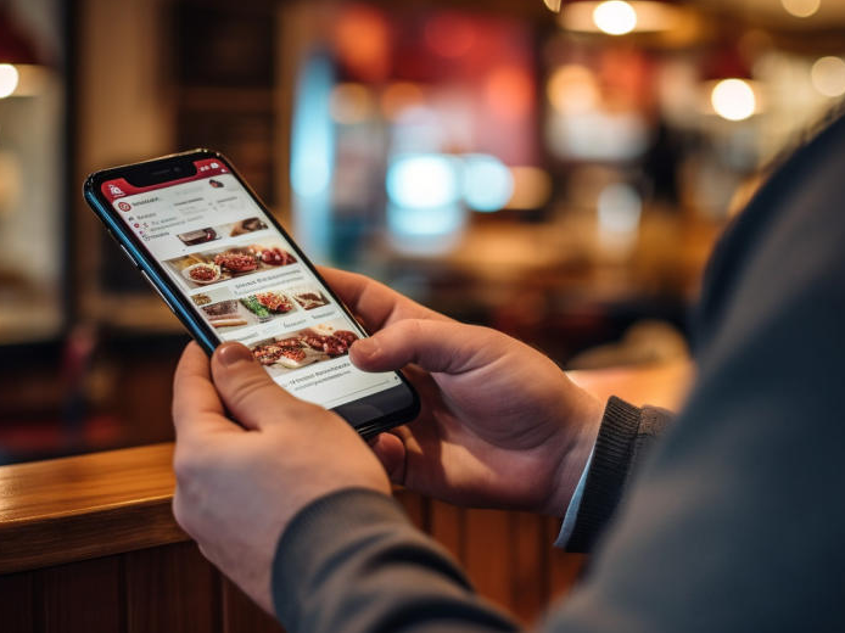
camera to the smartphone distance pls 65.1 centimeters
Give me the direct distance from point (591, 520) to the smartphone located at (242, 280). 17.4 centimeters
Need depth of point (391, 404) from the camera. 63.8 centimeters
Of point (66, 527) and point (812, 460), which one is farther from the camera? Point (66, 527)
